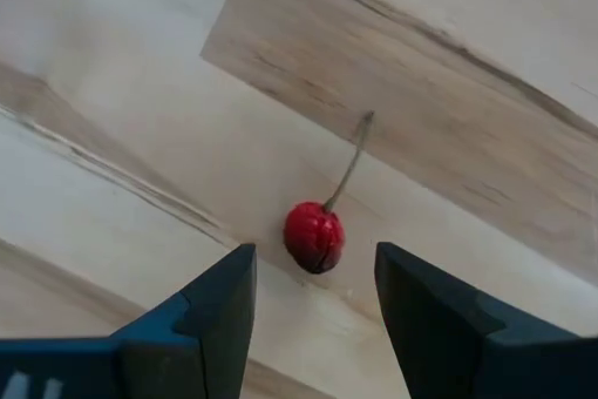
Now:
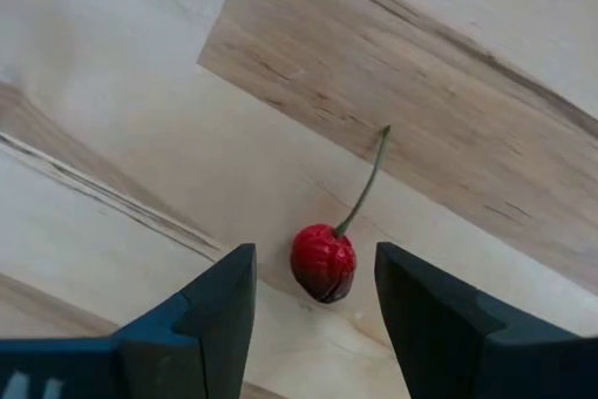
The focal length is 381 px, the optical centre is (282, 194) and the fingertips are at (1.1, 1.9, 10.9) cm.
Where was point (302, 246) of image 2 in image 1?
[293, 220]
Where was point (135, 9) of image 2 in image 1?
[146, 9]
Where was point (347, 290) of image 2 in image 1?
[336, 261]
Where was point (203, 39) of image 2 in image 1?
[205, 34]
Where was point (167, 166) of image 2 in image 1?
[172, 149]
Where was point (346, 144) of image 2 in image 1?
[333, 128]
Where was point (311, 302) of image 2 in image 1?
[303, 275]
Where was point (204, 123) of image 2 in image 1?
[206, 110]
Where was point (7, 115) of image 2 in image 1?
[34, 104]
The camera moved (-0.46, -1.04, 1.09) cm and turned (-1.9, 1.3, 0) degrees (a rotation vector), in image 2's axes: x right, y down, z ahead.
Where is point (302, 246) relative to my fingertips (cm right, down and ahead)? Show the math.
Match in image 1: (293, 220)
Lens distortion: small
With the camera's turn undone = (293, 220) rotated by (1.9, -1.3, 0) degrees = (284, 207)
Parallax in y = 207 - 246 = -39 px
Pixels from centre = 207 - 194 = 13 px
Depth = (focal length * move down - pixels from centre * move ahead) / parallax = (381 * (-1.04) - 13 * 1.09) / (-39) = (-396.24 - 14.17) / (-39) = -410.41 / (-39) = 10.5 cm
Right of the camera = (x - centre x) * depth / focal length = (302 - 282) * 10.5 / 381 = 0.6 cm
Down from the camera = (y - centre y) * depth / focal length = (246 - 194) * 10.5 / 381 = 1.4 cm
From the fingertips = (right, down, depth) - fingertips = (0.6, 1.4, 10.5) - (1.1, 1.9, 10.9) = (-0.5, -0.5, -0.4) cm
Between the fingers? yes
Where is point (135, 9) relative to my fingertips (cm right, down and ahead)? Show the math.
Match in image 1: (146, 9)
Lens distortion: small
With the camera's turn undone = (146, 9) rotated by (1.9, -1.3, 0) degrees = (134, -9)
Parallax in y = -9 - 9 = -18 px
Pixels from centre = -9 - 194 = -203 px
Depth = (focal length * move down - pixels from centre * move ahead) / parallax = (381 * (-1.04) - (-203) * 1.09) / (-18) = (-396.24 - (-221.27)) / (-18) = -174.97 / (-18) = 9.7 cm
Right of the camera = (x - centre x) * depth / focal length = (135 - 282) * 9.7 / 381 = -3.7 cm
Down from the camera = (y - centre y) * depth / focal length = (9 - 194) * 9.7 / 381 = -4.7 cm
From the fingertips = (right, down, depth) - fingertips = (-3.7, -4.7, 9.7) - (1.1, 1.9, 10.9) = (-4.8, -6.6, -1.2) cm
Between the fingers? no
